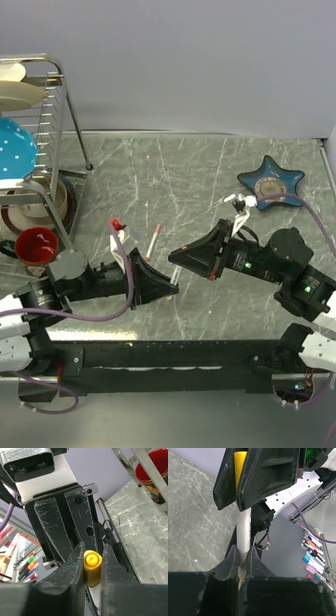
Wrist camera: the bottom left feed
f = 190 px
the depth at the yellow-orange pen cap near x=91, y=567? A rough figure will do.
About 11 centimetres.
